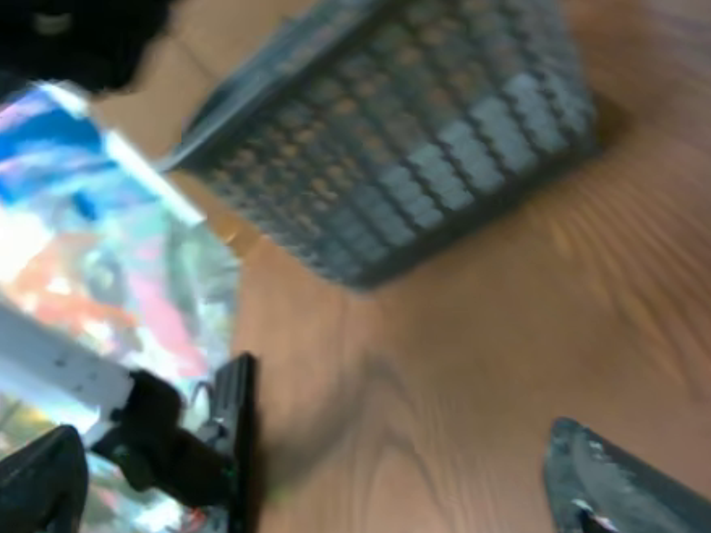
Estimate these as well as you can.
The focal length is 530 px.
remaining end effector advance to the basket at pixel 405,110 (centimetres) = 43.4
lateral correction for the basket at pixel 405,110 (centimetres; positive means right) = 8.9
